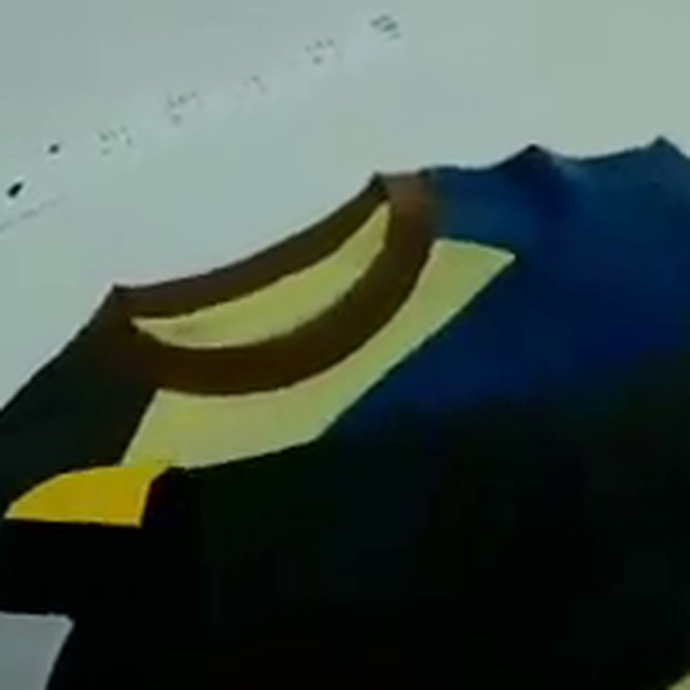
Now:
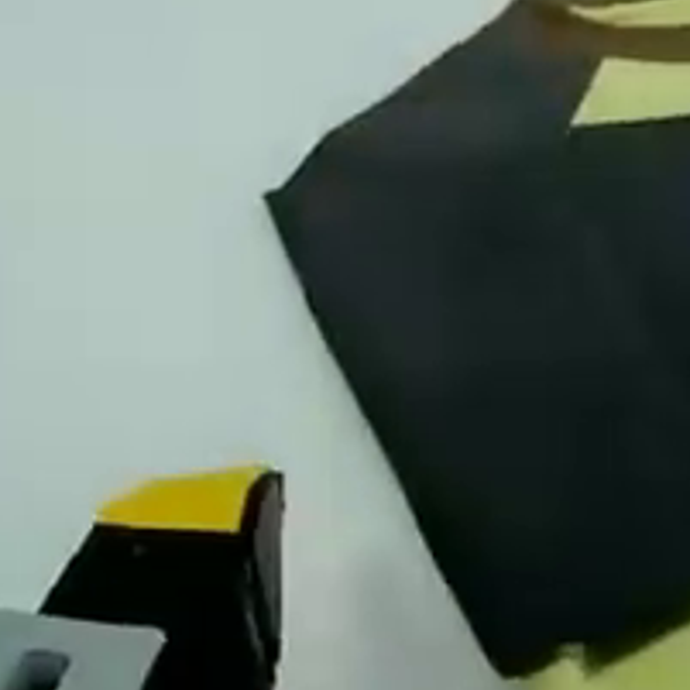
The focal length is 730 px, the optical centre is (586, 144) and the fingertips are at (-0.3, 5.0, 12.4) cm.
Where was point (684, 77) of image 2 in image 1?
[228, 413]
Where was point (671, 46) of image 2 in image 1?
[224, 372]
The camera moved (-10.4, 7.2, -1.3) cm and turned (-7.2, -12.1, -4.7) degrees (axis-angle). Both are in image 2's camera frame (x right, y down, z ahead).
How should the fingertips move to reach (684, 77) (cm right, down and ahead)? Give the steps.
Same point in image 1: (228, 413)
Lens distortion: too large to triangulate
Estimated depth ~ 23.8 cm
Right of the camera = (x - centre x) * depth / focal length = (684 - 586) * 23.8 / 730 = 3.2 cm
Down from the camera = (y - centre y) * depth / focal length = (77 - 144) * 23.8 / 730 = -2.2 cm
Offset = (right, down, depth) - fingertips = (3.2, -2.2, 23.8) - (-0.3, 5.0, 12.4) = (3.5, -7.2, 11.4) cm
Is that point where the fingertips would close? no
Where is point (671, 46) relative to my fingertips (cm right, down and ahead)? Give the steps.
Same point in image 1: (224, 372)
Lens distortion: too large to triangulate
Estimated depth ~ 25.0 cm
Right of the camera = (x - centre x) * depth / focal length = (671 - 586) * 25.0 / 730 = 2.9 cm
Down from the camera = (y - centre y) * depth / focal length = (46 - 144) * 25.0 / 730 = -3.4 cm
Offset = (right, down, depth) - fingertips = (2.9, -3.4, 25.0) - (-0.3, 5.0, 12.4) = (3.2, -8.4, 12.6) cm
Is that point where the fingertips would close? no
